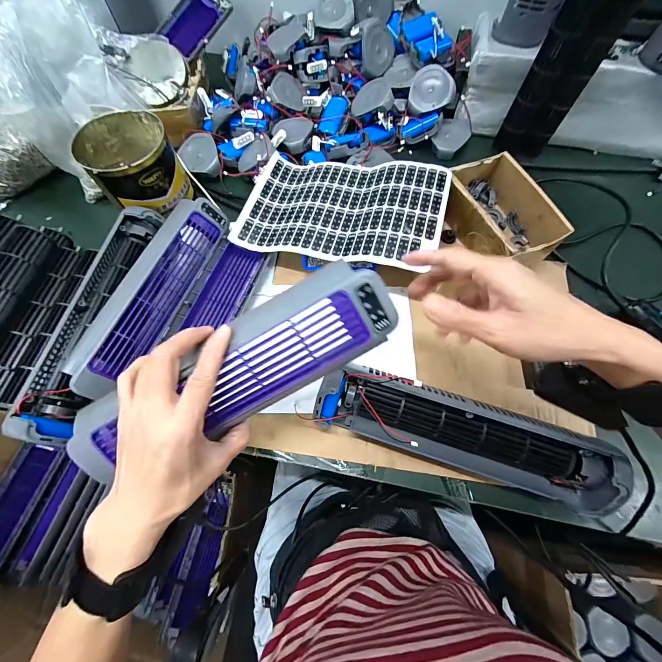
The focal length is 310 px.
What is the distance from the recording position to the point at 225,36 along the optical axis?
599mm

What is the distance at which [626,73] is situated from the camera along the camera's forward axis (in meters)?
0.48

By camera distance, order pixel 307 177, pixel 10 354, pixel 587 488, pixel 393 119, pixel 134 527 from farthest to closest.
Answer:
1. pixel 393 119
2. pixel 307 177
3. pixel 10 354
4. pixel 587 488
5. pixel 134 527

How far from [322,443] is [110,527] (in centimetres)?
21.1

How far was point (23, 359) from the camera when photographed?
0.39 m

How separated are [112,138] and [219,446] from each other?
0.48 meters

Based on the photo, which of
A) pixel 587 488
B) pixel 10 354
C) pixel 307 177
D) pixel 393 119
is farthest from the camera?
pixel 393 119

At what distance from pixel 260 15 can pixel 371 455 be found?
79.3 cm

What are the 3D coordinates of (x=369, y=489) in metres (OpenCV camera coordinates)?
(0.054, 0.226, 0.443)

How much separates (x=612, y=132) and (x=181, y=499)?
0.84 meters

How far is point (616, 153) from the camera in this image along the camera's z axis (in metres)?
0.58

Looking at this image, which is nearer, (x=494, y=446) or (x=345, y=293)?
(x=345, y=293)

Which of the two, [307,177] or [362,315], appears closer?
[362,315]

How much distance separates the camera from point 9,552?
60.4 centimetres

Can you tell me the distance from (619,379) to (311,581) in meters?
0.36

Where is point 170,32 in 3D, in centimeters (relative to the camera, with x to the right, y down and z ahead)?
(-29.3, -54.4, 56.8)

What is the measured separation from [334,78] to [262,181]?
0.894 feet

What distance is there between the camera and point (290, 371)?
0.26 metres

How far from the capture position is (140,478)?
0.712 feet

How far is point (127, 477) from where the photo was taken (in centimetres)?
22.2

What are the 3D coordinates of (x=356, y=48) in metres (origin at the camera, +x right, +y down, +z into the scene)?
(0.046, -0.503, 0.555)

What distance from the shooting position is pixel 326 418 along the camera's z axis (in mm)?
350

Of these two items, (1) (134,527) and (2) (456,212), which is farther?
(2) (456,212)
